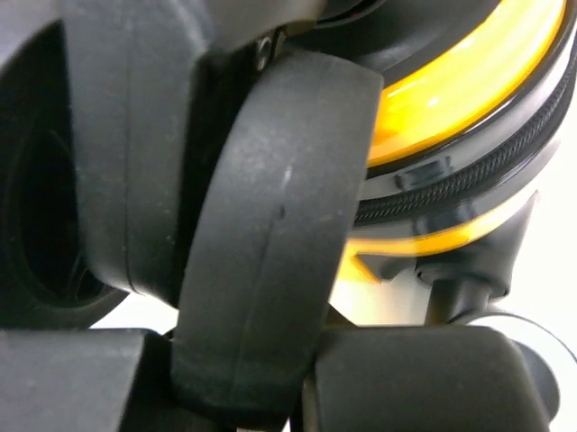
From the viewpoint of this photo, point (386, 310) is 21.6 centimeters away.
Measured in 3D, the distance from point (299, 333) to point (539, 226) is 21.3 centimeters.
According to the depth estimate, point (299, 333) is 3.4 centimeters from the camera.
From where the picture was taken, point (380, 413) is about 2.9 centimeters away.
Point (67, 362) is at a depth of 3.2 centimeters.
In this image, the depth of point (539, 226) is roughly 19.7 centimeters.
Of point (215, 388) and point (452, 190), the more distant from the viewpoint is point (452, 190).
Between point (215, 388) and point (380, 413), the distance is 1.8 centimeters.
